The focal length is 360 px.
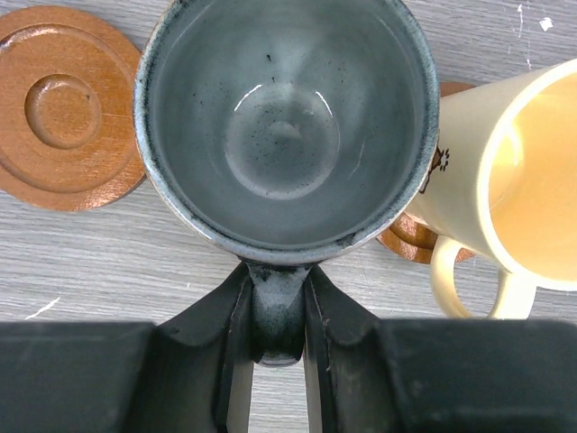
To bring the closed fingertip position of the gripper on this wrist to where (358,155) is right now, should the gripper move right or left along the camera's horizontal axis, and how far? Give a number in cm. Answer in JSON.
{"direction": "right", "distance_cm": 2.8}

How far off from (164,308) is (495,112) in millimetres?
203

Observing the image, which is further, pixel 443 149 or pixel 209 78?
pixel 443 149

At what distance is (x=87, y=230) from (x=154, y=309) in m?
0.06

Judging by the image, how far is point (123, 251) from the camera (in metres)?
0.22

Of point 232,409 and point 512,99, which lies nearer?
point 232,409

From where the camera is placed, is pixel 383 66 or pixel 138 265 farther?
pixel 138 265

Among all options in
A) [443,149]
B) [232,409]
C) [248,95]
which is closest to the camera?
[232,409]

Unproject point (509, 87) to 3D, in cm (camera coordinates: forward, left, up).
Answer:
(12.4, -8.0, 4.7)

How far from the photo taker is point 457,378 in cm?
3.0

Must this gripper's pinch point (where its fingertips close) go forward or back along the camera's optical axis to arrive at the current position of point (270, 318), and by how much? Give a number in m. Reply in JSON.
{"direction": "back", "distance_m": 0.040}

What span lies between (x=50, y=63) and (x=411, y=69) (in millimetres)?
192

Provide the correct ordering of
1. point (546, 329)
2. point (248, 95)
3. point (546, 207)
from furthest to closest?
point (546, 207) → point (248, 95) → point (546, 329)

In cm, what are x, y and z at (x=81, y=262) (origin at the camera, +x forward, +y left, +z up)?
(21.6, 12.4, -2.6)

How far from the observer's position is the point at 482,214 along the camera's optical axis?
120mm

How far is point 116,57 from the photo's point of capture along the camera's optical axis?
192 millimetres

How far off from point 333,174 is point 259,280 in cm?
4.6

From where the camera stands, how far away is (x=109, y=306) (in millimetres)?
221

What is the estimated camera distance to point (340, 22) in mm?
104

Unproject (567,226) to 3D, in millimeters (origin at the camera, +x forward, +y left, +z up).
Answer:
(160, -130, -3)

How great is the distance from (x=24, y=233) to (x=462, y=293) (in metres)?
0.28

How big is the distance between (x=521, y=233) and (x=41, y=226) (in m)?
0.27

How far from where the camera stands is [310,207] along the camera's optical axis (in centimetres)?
12.0

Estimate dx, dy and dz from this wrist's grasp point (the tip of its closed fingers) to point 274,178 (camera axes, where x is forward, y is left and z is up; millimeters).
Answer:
(-23, 1, 33)

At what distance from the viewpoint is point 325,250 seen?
91 millimetres

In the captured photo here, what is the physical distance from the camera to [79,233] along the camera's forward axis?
213 millimetres

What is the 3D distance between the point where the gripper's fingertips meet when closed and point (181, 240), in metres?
0.09
